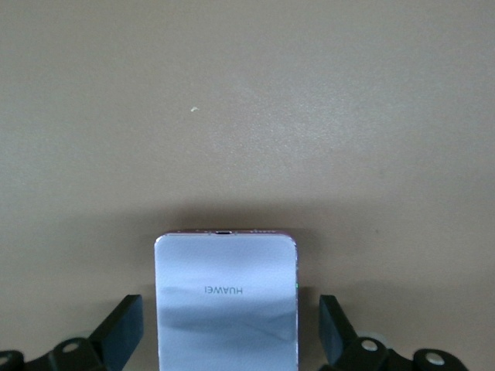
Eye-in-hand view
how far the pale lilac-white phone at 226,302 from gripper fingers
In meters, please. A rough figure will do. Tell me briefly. It measures 0.01 m.
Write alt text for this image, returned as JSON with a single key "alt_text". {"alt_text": "A pale Huawei phone, back side up, between two black gripper fingers on a plain beige-grey surface."}
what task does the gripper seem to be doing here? It looks like it's lining up to grasp a phone, or has just let go of it.
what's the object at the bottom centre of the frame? a Huawei phone
